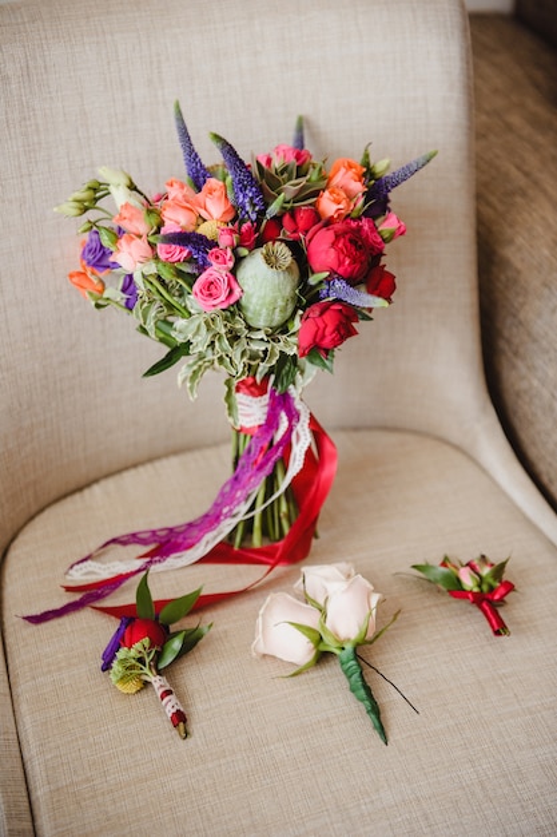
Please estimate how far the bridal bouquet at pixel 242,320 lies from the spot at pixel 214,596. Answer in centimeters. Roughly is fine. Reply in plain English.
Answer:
The straight-line distance between the bridal bouquet at pixel 242,320 and the spot at pixel 214,596 is 22 cm.
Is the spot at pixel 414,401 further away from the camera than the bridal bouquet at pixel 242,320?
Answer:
yes
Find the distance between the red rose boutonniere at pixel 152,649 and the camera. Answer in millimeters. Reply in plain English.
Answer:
Looking through the camera, the red rose boutonniere at pixel 152,649 is about 938 mm away.
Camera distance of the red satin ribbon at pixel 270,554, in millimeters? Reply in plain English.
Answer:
In camera coordinates, the red satin ribbon at pixel 270,554 has a depth of 1042 mm.
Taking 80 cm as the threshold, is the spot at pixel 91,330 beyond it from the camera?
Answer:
yes
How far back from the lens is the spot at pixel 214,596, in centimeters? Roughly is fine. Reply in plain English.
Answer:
In this image, the depth of the spot at pixel 214,596 is roughly 100 cm.
